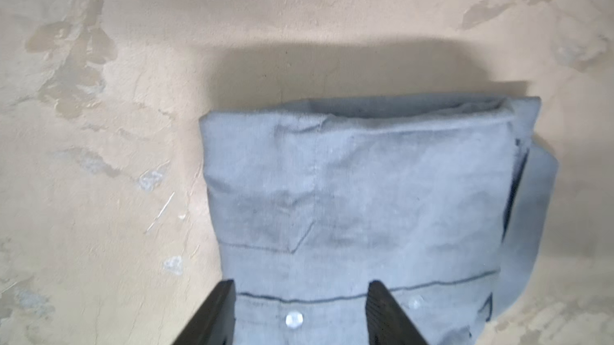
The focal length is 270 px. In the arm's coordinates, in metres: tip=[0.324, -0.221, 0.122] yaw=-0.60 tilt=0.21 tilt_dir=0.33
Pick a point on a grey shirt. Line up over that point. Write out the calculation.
Grey shirt: pixel (356, 201)
Going straight down, the gripper lands at: (281, 199)
Error right in the picture ≈ 0.043 m
Error up in the picture ≈ -0.002 m
Picture right, in the arm's axes = (cos(yaw), sin(yaw)) = (cos(-0.60), sin(-0.60)) = (0.825, -0.565)
Picture up, in the arm's axes = (-sin(yaw), cos(yaw)) = (0.565, 0.825)
Move = error right · picture right + error up · picture up = 0.043 · (0.825, -0.565) + (-0.002) · (0.565, 0.825) = (0.034, -0.026) m
New position = tip + move = (0.324, -0.221) + (0.034, -0.026) = (0.358, -0.247) m
Distance to move = √(0.034² + (-0.026)²) = 0.043 m
Lined up to begin with (within 0.02 m)? 0.043 ≥ 0.02, so no
